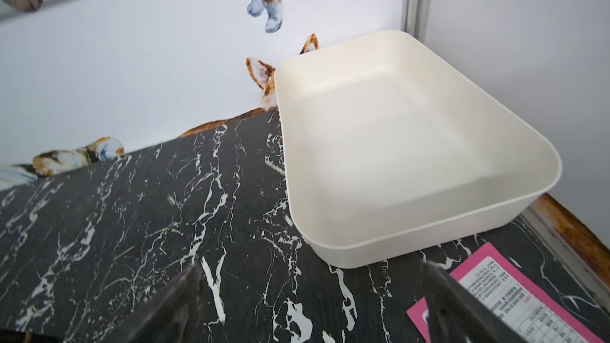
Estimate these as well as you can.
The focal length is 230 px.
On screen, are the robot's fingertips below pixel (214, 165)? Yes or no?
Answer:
yes
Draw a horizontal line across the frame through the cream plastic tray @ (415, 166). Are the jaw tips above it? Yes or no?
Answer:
no
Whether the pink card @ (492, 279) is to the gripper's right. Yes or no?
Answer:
yes
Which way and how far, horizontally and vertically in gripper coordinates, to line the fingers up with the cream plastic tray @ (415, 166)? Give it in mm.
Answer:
right 139 and down 73
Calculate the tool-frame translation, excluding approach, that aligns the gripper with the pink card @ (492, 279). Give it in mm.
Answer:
right 168 and down 112
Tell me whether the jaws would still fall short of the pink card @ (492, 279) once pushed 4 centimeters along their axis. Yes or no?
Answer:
yes
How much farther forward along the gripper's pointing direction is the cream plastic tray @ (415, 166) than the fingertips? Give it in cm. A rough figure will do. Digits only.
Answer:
21
